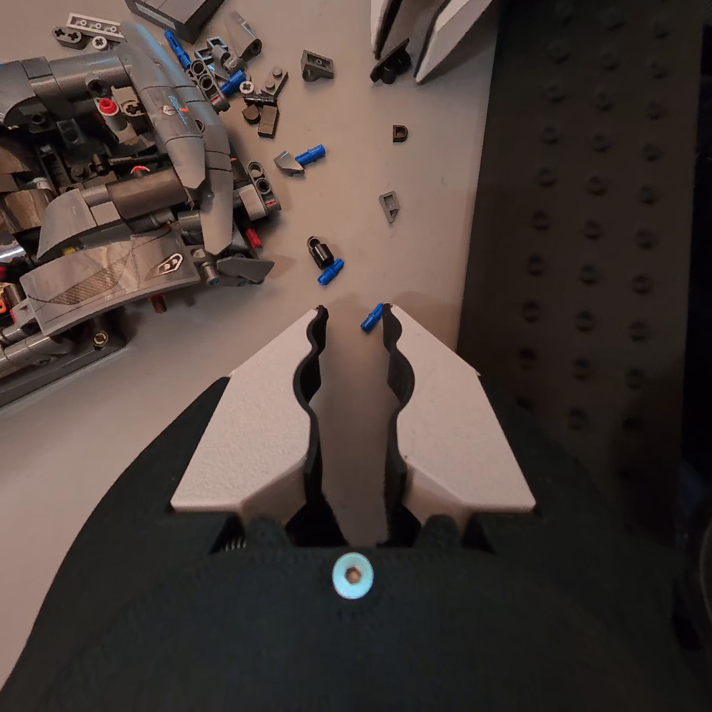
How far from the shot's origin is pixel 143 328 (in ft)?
0.535

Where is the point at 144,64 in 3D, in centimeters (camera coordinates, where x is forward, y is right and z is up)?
(12.7, -8.3, 11.5)

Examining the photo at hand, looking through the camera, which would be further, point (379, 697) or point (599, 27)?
point (599, 27)

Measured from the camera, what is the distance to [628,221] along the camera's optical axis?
0.151 meters

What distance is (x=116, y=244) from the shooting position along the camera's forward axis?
0.122 meters

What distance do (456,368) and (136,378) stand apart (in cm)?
15.0

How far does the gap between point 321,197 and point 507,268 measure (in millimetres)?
99

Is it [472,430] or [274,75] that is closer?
[472,430]

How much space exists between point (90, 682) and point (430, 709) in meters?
0.040

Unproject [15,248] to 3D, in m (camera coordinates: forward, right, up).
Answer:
(0.123, -0.127, 0.040)

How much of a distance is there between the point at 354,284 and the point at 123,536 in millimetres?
134

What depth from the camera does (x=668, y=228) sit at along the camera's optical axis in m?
0.151

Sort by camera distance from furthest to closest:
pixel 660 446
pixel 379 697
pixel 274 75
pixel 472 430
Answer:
pixel 274 75, pixel 660 446, pixel 472 430, pixel 379 697

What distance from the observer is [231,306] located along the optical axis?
0.541 ft

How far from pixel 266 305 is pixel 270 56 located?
137 millimetres

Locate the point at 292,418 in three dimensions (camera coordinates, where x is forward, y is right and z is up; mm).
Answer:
(81, -15, -15)

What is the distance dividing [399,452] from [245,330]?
0.381 feet

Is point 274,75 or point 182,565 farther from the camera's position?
point 274,75

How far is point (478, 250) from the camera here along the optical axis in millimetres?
161

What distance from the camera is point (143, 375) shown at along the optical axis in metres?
0.162

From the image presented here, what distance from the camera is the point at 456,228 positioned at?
0.170m

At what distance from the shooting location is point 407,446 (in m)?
0.074

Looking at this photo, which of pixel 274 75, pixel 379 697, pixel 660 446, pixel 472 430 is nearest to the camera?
pixel 379 697
